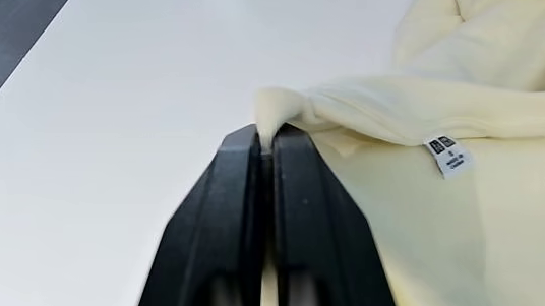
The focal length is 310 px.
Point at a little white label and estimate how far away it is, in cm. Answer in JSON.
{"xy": [451, 158], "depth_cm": 17.7}
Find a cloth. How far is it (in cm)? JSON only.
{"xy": [497, 252], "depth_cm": 14.9}
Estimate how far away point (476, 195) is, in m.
0.165
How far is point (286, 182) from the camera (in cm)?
6.6
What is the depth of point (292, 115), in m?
0.094
